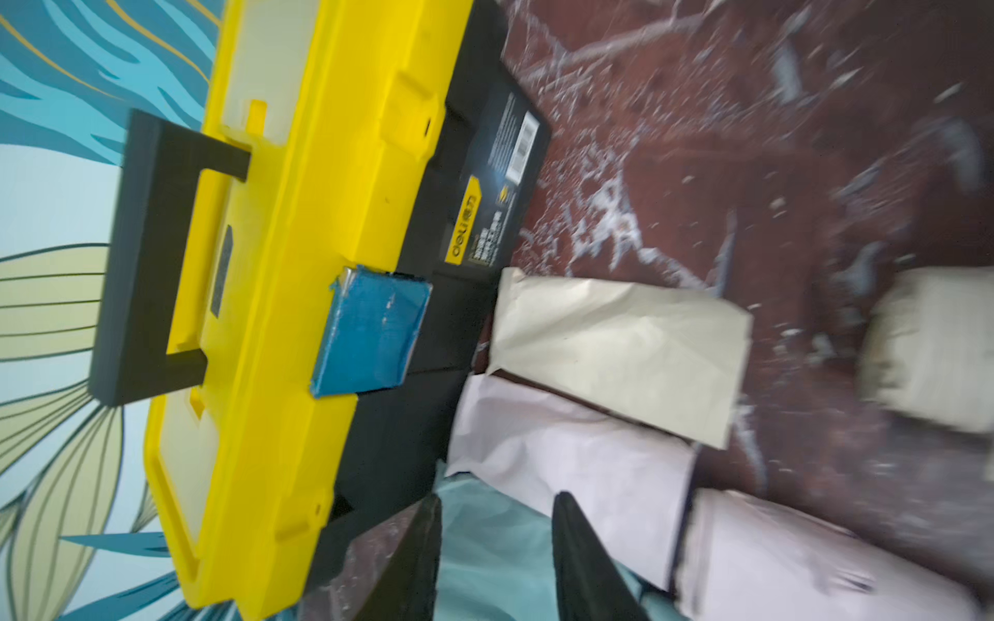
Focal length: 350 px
how far up or down should you move the gripper, in its own frame, to line up on the mint sleeve located at [484, 542]? Give it in cm. Answer: 17.6 centimeters down
Does the extended centerline of the gripper come within 4.7 centimeters of the beige sleeve located at [619, 350]? Answer: no
Quick check: fingertips to the pink sleeve located at [570, 462], along the approach axis, how far? Give it in cm. Answer: 10.0 centimeters
How far forward must the end effector still travel before its fingertips draw level with the beige sleeve located at [619, 350]? Give it in cm. Answer: 12.5 centimeters
Is the tool tip left of the pink sleeve located at [570, 462]? Answer: yes
